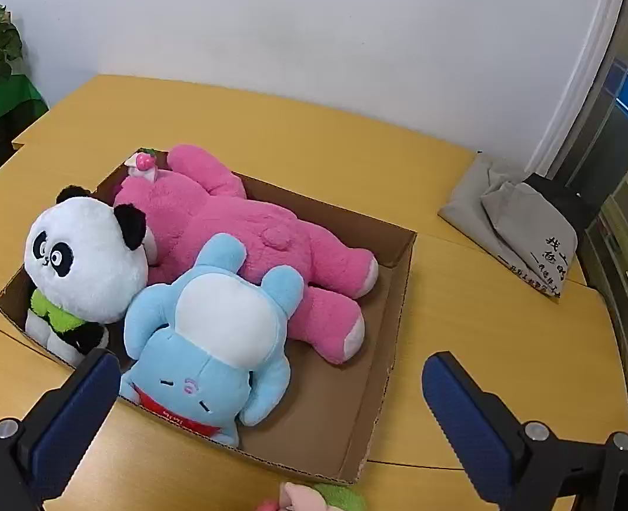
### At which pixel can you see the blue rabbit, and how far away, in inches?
214,338, 12.2 in

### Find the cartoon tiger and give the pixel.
I can't see the cartoon tiger here.

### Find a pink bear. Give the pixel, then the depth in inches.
256,238, 15.7 in

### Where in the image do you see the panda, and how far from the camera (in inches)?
85,261, 11.7 in

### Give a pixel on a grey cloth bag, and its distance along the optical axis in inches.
520,226, 25.4 in

